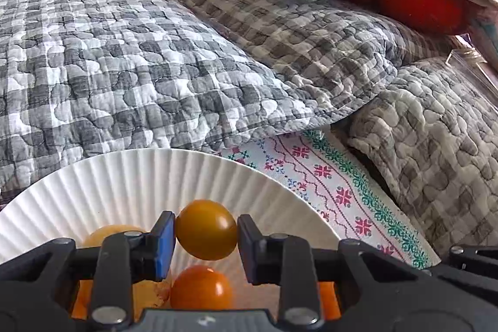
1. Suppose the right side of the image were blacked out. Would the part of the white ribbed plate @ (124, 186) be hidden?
No.
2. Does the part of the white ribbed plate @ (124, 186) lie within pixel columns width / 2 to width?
No.
